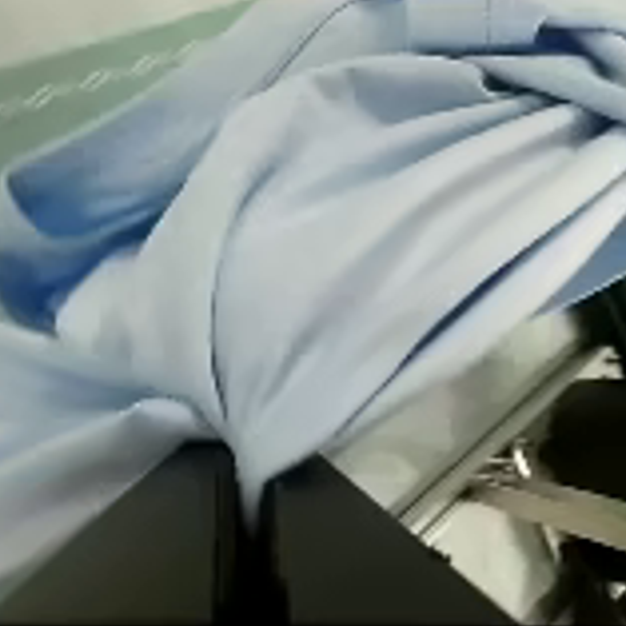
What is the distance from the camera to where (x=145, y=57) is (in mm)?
505

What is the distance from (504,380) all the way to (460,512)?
0.11 m

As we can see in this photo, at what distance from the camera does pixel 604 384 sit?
2.153ft

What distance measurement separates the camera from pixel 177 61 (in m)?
0.52

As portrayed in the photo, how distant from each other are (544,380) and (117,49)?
37.8 centimetres

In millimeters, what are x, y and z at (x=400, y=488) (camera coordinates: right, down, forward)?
(52, 105, 576)

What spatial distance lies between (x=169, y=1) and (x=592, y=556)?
0.44 m

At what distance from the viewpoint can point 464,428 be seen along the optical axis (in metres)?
0.63

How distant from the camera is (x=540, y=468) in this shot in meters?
0.64

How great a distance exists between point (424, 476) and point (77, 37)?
325 mm

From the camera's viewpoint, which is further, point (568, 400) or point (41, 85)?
point (568, 400)

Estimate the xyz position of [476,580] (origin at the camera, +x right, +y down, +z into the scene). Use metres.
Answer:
(0.102, 0.167, 0.607)

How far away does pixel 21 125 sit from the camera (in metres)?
0.45

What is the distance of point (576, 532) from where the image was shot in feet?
1.82

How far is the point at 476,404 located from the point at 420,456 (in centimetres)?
6.7

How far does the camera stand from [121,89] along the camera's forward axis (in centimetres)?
49.2

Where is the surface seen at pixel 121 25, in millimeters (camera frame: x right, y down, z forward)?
(-100, -151, 498)

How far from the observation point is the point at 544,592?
649mm

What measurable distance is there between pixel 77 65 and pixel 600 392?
396 millimetres
